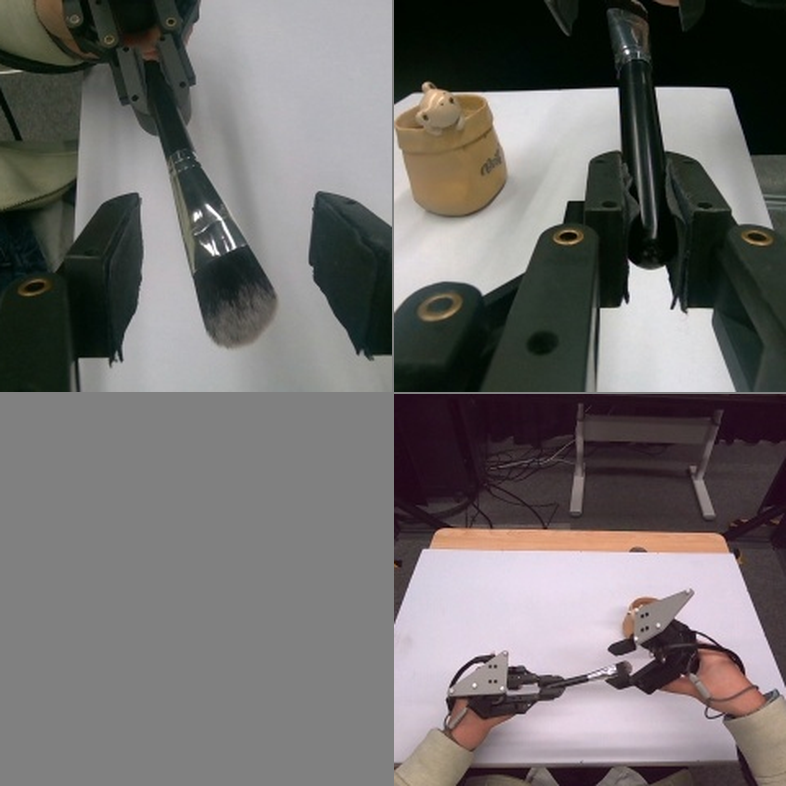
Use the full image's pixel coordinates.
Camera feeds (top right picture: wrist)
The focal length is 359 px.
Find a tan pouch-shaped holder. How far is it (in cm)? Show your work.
Position in the image: (450, 155)
Opposite edges: (431, 82), (470, 213)
Size in the image = √((470 − 431)² + (213 − 82)²) = 137 px
Actual size ≈ 10.6 cm
Distance from the camera = focal length × actual size ÷ size in the image = 359 × 10.6 ÷ 137 = 27.8 cm
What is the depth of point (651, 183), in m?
0.098
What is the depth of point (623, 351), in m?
0.193
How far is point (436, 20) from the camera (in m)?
0.908
